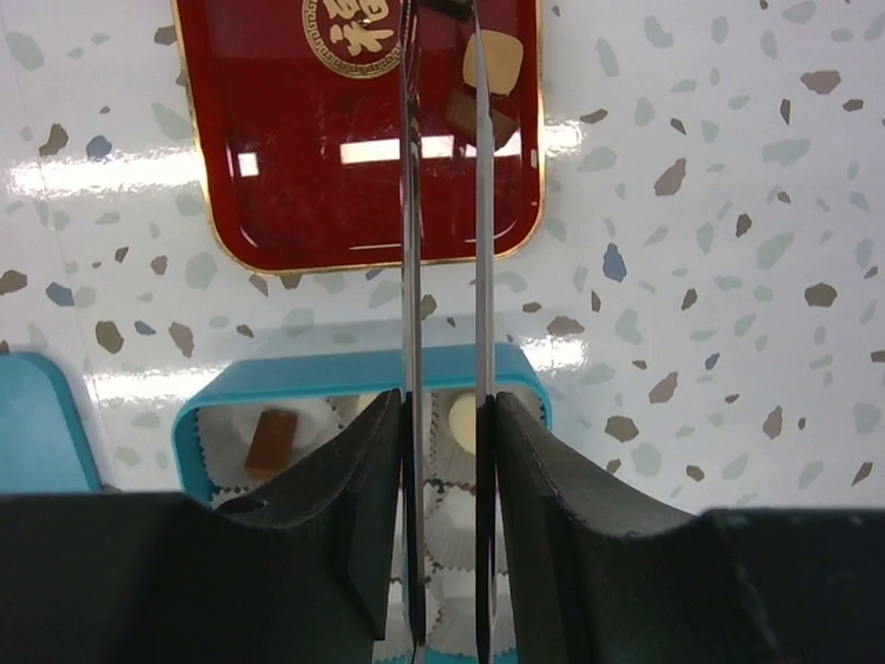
Please say which is farther from the gripper's fingertips: the teal lid or the brown cube at x=268, y=457.
The teal lid.
Is the red tray at x=296, y=114 down or up from the teal lid, going by the image?
Up.
gripper close to the red tray at x=296, y=114: should it move right or left to back off?
Right.
